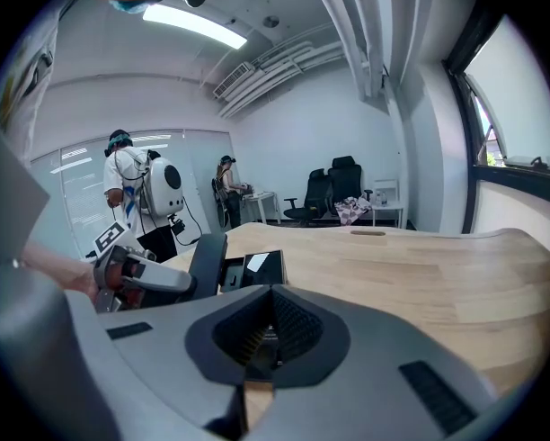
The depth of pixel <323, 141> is 2.04 m.
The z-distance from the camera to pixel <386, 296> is 0.18 m.
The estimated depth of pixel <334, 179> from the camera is 2.01 m.
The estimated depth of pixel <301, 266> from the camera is 0.34 m.
